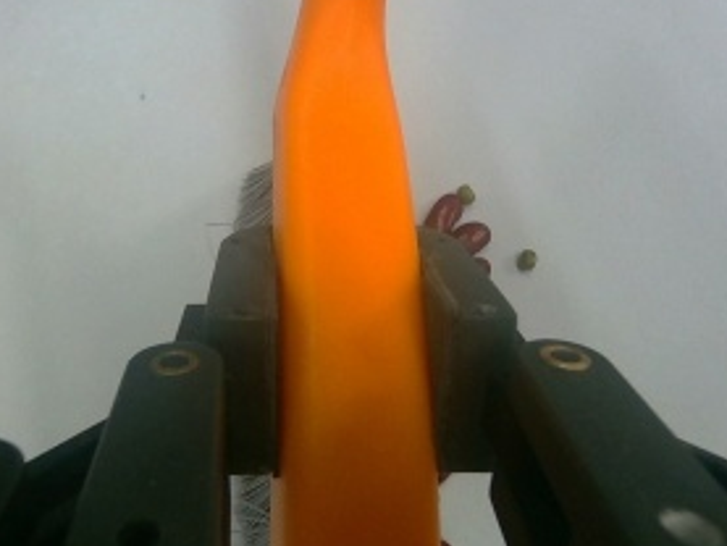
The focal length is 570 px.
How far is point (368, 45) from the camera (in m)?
0.082
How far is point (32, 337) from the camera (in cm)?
15.6
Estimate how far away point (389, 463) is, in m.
0.076
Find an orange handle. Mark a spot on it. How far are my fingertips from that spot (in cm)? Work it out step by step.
Where the fingertips would meet: pixel (338, 313), depth ≈ 11.2 cm
Orange handle: pixel (353, 510), depth ≈ 7.5 cm
Ahead = object depth - fingertip depth = 7.5 - 11.2 = -3.7 cm
Right of the fingertips ≈ -0.1 cm
Down from the fingertips ≈ 2.4 cm
Distance = √(ahead² + right² + down²) = √((-3.7)² + (-0.1)² + 2.4²) = 4.4 cm
